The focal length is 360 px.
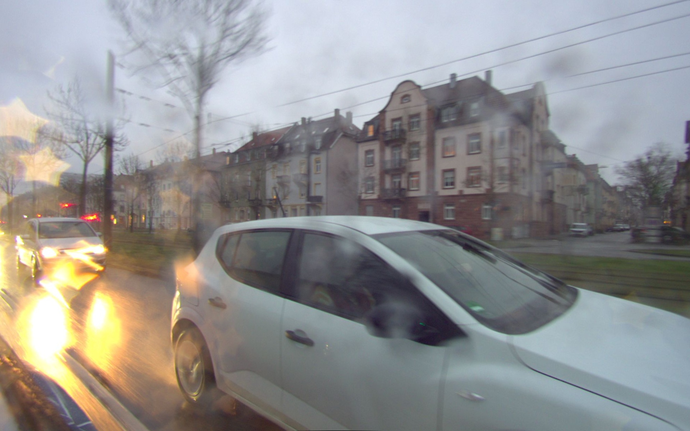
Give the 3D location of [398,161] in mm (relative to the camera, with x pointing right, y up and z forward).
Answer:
(7051, 6256, 43306)

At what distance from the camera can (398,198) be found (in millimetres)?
42859

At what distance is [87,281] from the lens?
896 centimetres

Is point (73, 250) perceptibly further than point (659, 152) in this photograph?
No

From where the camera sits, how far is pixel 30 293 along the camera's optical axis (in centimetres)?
973

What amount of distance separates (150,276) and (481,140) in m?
34.7

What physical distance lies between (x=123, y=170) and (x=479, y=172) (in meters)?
41.6

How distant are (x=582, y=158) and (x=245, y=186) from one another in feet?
191

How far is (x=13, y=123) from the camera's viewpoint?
27085 mm

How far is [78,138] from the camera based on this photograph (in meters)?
18.2

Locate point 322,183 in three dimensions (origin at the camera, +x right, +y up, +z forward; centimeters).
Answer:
(-241, 434, 5169)

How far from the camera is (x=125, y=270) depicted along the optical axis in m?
10.9

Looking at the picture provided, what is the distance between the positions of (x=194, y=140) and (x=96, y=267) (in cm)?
456

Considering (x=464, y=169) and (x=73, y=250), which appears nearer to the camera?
(x=73, y=250)

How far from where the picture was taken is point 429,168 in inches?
1587

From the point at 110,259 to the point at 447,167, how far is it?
33.7 metres

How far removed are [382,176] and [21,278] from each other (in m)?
38.0

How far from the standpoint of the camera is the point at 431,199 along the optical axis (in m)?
40.1

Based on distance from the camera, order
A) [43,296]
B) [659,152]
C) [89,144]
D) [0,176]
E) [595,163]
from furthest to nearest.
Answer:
[0,176]
[659,152]
[89,144]
[595,163]
[43,296]

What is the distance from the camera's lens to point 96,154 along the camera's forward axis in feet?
66.7

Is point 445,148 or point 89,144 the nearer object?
point 89,144

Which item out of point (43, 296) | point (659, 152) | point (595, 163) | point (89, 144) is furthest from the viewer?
point (659, 152)

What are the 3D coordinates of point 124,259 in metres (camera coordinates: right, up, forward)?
(-7.44, -1.51, 12.42)
